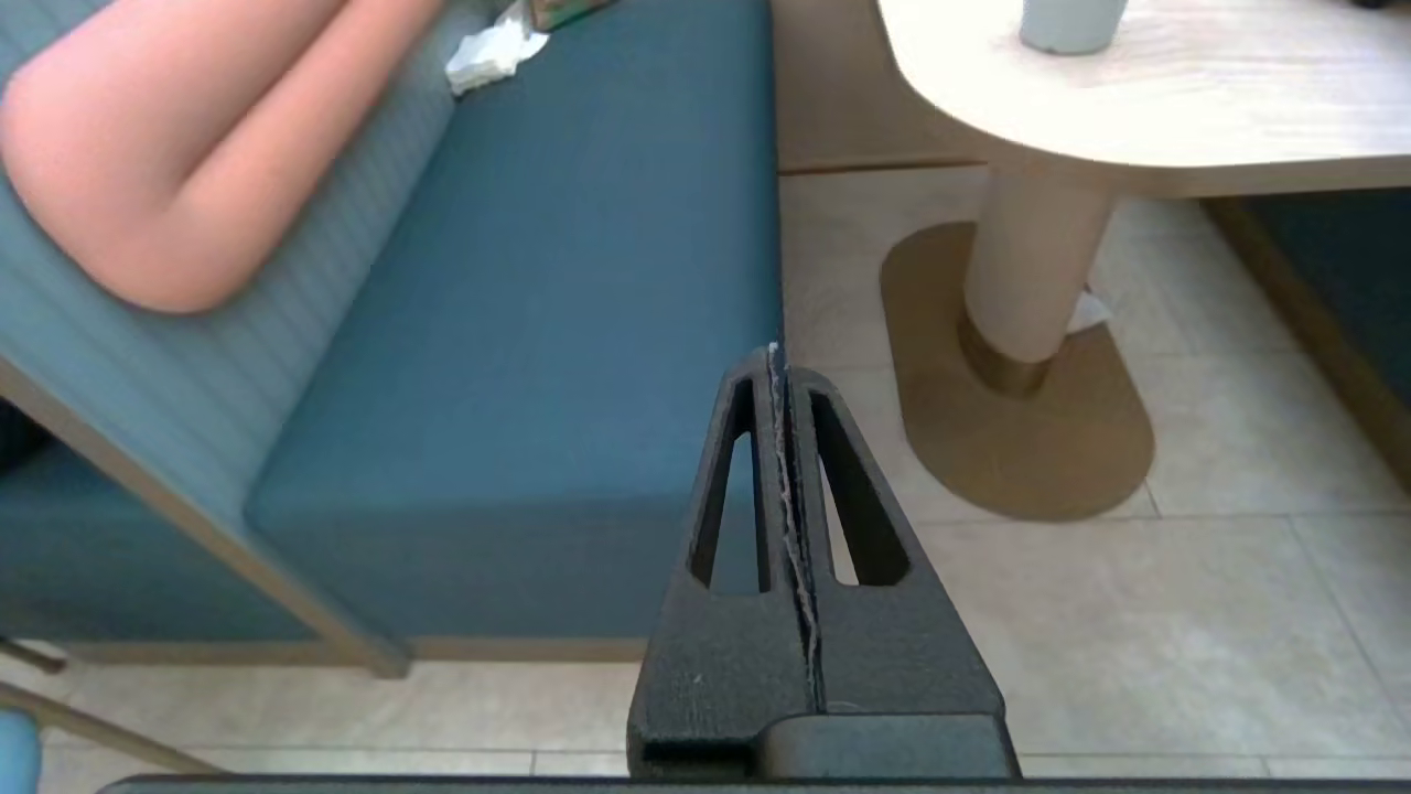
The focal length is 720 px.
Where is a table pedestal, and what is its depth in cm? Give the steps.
Pixel: (1026, 420)
Edges: (989, 193), (1044, 520)
Size in the image = √((1044 − 989)² + (520 − 193)²) = 332 px
Physical size ≈ 47.6 cm
Depth = focal length × physical size / size in the image = 720 × 47.6 / 332 = 103.2 cm
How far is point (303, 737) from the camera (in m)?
0.925
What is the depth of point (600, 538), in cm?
68.1
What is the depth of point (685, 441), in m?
0.651
